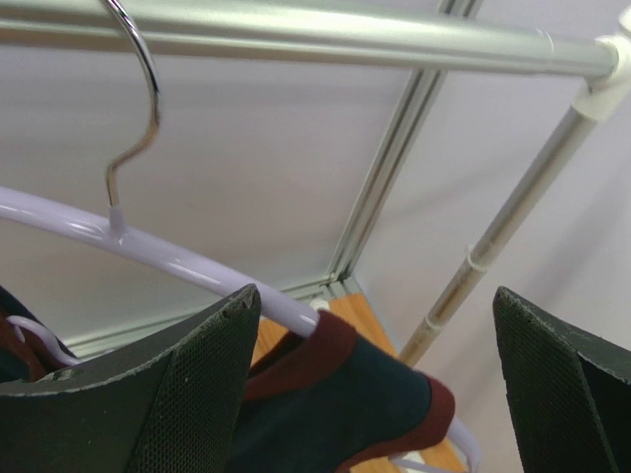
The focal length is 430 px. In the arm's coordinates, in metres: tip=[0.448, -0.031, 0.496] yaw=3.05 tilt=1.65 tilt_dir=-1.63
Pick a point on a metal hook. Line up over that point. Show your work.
Metal hook: at (128, 28)
Spot straight below the gripper: (347, 339)
Error right in the picture: about -0.086 m
Error up in the picture: about 0.016 m
Picture right, in the arm's axes = (cos(yaw), sin(yaw)) = (cos(3.05), sin(3.05)) = (-0.996, 0.091)
Picture up, in the arm's axes = (-sin(yaw), cos(yaw)) = (-0.091, -0.996)
Move = error right * picture right + error up * picture up = -0.086 * (-0.996, 0.091) + 0.016 * (-0.091, -0.996) = (0.084, -0.024) m
Target = tip + move = (0.448, -0.031) + (0.084, -0.024) = (0.532, -0.055) m
Length of the move = sqrt(0.084^2 + (-0.024)^2) = 0.087 m
Lined up to begin with (within 0.02 m)? 0.087 >= 0.02, so no
